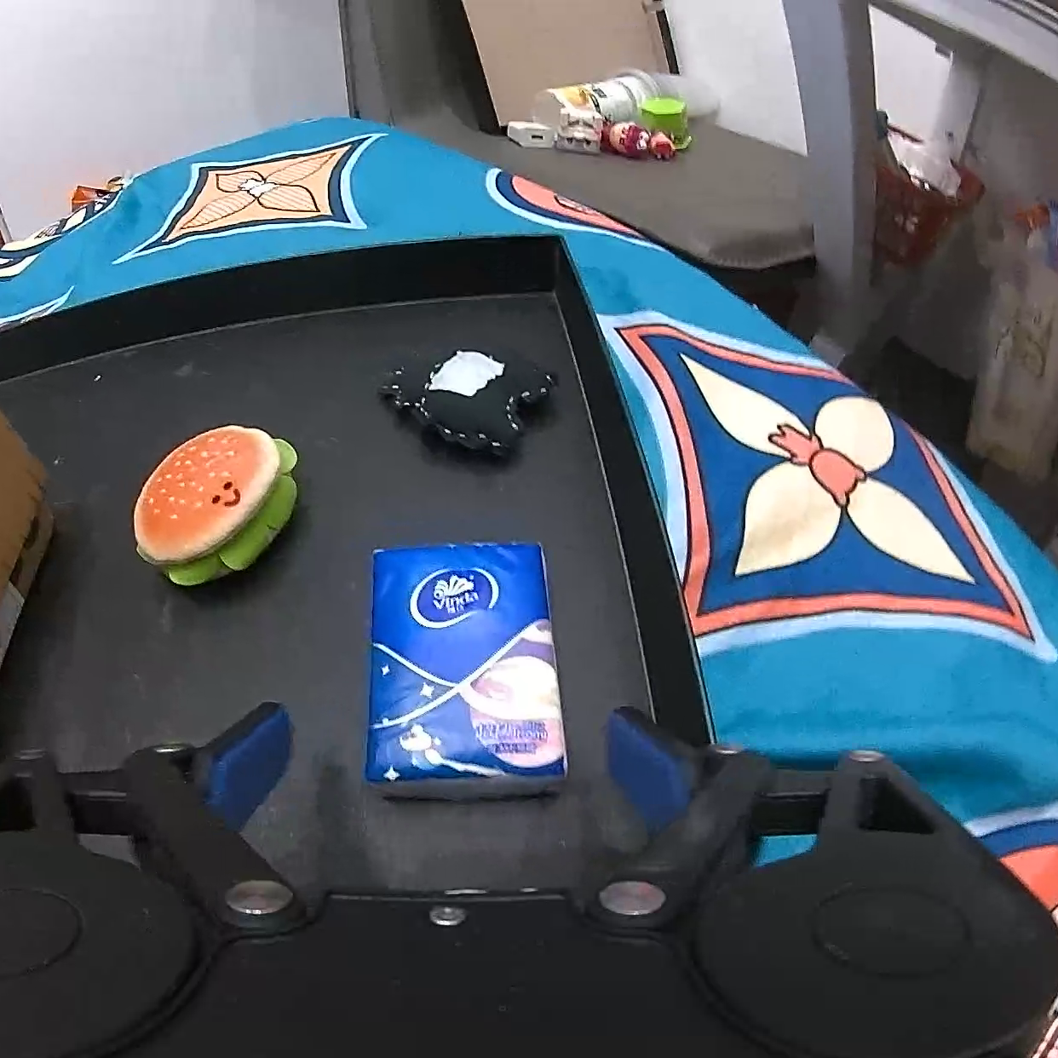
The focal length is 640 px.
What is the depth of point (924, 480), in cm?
21.2
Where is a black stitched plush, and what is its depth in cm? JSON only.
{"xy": [472, 400], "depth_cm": 22.1}
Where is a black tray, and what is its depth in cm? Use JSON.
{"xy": [301, 341], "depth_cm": 27.8}
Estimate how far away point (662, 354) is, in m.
0.251
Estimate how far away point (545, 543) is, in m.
0.207
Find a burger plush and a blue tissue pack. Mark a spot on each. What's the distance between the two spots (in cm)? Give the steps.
Burger plush: at (212, 503), depth: about 18.7 cm
Blue tissue pack: at (464, 672), depth: about 13.5 cm
Gap across the image: about 8.7 cm
Depth gap = 18.7 - 13.5 = 5.2 cm
Distance = sqrt(gap across the image^2 + depth gap^2) = sqrt(8.7^2 + 5.2^2) = 10.1 cm
